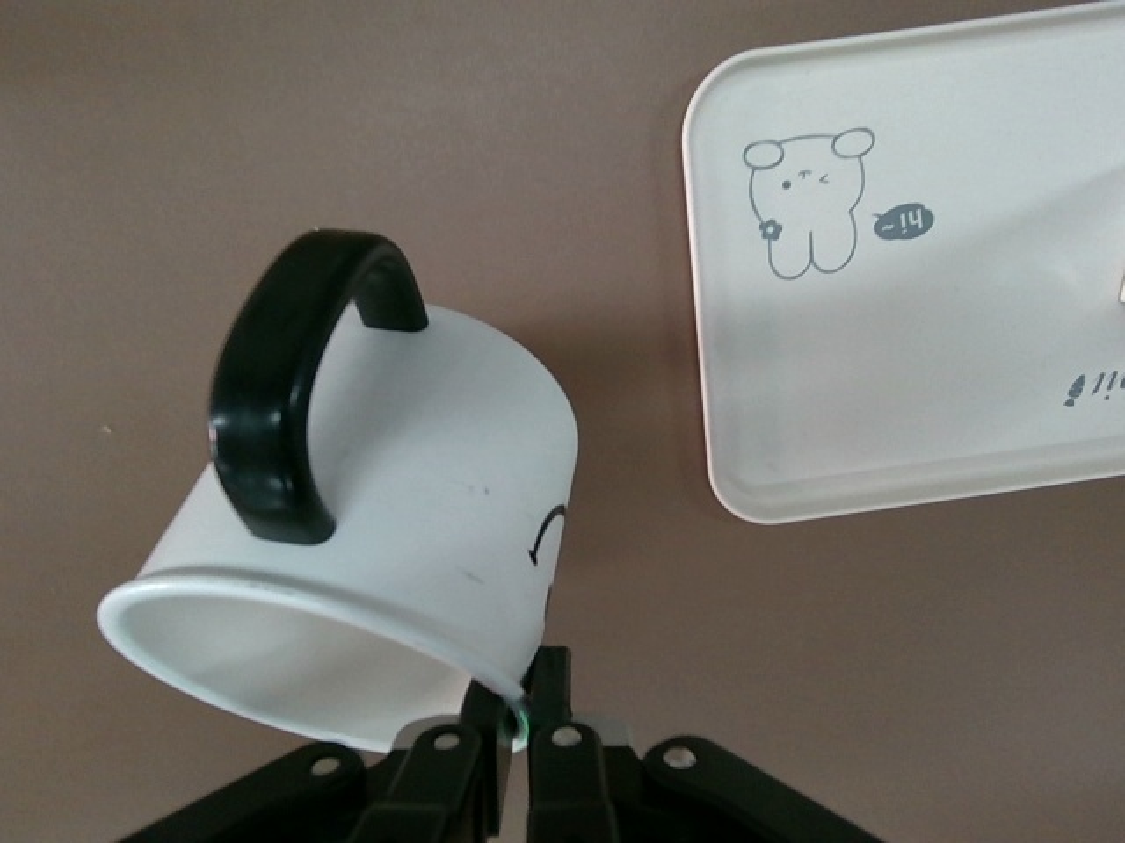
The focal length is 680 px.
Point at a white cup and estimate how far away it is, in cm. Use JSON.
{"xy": [354, 566], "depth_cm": 11.0}
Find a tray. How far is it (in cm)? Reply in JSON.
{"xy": [907, 194], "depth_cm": 31.0}
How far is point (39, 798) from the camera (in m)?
0.393
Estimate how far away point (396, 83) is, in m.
0.291
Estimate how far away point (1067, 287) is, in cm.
32.6
